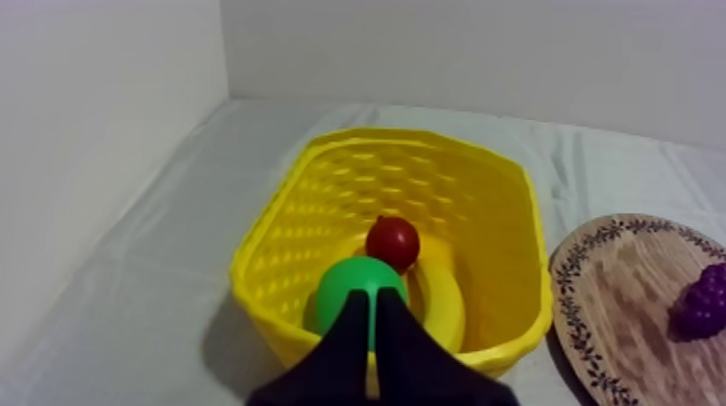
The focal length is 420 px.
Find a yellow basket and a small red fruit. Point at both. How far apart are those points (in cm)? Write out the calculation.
Yellow basket: pixel (368, 172), depth ≈ 39.8 cm
Small red fruit: pixel (391, 240), depth ≈ 36.2 cm
Gap in the image plane ≈ 6.5 cm
Depth gap = 39.8 − 36.2 = 3.6 cm
Total distance = √(gap in the image plane² + depth gap²) = √(6.5² + 3.6²) = 7.4 cm
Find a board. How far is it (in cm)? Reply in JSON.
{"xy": [629, 259], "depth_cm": 39.3}
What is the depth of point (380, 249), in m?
0.365
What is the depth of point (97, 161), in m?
0.423
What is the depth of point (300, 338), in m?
0.207
